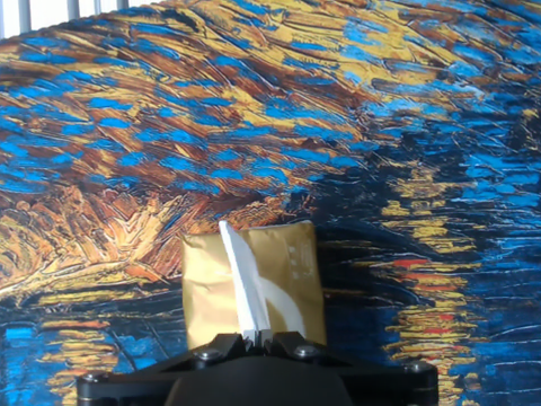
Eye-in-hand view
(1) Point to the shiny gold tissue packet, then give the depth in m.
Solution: 291,281, 0.32 meters
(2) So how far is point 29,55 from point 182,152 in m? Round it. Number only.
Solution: 0.13
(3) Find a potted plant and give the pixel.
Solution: not in view
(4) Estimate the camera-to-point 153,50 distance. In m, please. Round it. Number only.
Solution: 0.40
